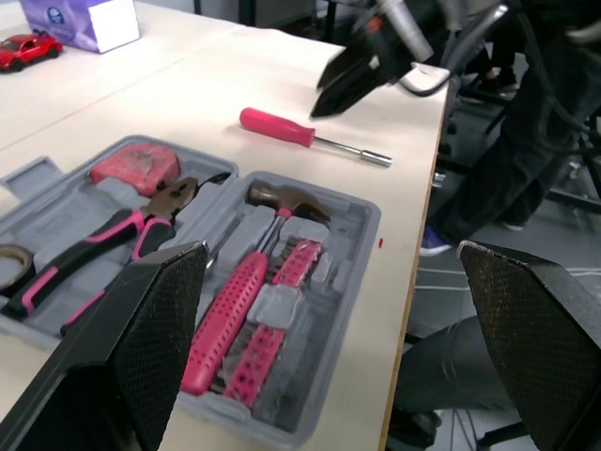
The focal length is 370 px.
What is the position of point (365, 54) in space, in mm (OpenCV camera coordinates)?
(54, -142, 307)

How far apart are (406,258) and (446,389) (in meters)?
0.234

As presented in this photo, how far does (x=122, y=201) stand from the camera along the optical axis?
292 millimetres

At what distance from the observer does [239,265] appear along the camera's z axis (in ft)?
0.834

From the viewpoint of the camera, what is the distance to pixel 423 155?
1.417ft

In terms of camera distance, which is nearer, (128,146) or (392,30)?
(392,30)

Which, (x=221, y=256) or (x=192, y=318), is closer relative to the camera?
(x=192, y=318)

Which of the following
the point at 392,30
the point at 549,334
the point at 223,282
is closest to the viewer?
the point at 549,334

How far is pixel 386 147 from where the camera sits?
435 millimetres

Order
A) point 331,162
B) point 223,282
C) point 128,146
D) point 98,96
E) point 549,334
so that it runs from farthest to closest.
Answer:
1. point 98,96
2. point 331,162
3. point 128,146
4. point 223,282
5. point 549,334

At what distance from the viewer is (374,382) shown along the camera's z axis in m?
0.224

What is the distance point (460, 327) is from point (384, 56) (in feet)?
1.048

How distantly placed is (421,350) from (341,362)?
0.298 meters

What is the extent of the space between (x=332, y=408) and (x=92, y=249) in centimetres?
18.8

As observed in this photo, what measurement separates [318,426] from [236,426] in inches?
1.97

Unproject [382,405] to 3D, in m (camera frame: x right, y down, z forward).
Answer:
(0.048, 0.107, 0.216)

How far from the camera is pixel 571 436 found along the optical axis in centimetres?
6.2

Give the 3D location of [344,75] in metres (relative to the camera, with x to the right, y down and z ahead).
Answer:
(0.038, -0.130, 0.324)

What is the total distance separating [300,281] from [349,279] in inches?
1.38

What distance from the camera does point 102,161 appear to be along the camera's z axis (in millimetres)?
319

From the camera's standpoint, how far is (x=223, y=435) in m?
0.186

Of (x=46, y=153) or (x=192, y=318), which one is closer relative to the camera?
(x=192, y=318)

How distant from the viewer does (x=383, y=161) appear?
40.1 cm
